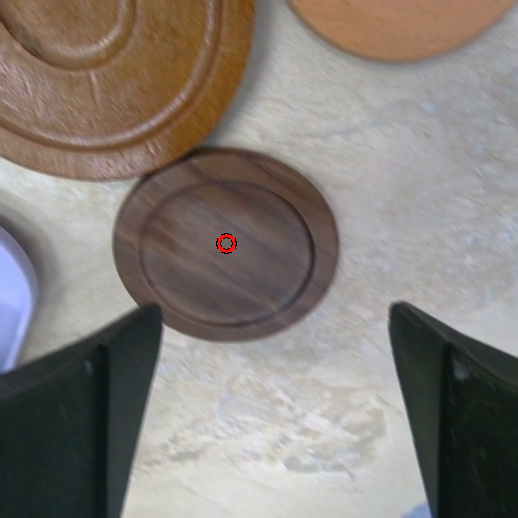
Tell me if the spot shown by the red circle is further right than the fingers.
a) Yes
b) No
b) No

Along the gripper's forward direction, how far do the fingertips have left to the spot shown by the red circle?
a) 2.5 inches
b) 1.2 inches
b) 1.2 inches

